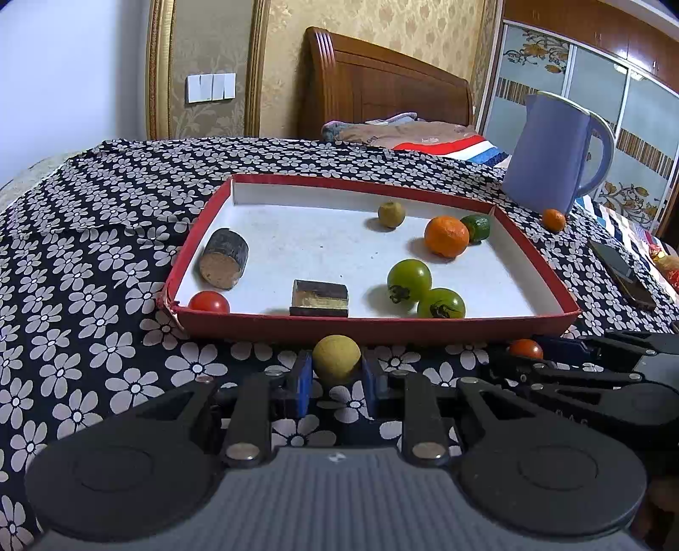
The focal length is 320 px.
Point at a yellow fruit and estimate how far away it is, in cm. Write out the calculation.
Pixel: (335, 360)
Opposite edges: (318, 378), (348, 337)
Apparent span = √((348 − 318)² + (378 − 337)²) = 51 px
Actual span ≈ 2.5 cm
Depth = focal length × actual span / apparent span = 320 × 2.5 / 51 = 15.7 cm
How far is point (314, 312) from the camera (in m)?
0.187
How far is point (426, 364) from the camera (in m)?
0.203
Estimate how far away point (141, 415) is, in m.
0.070
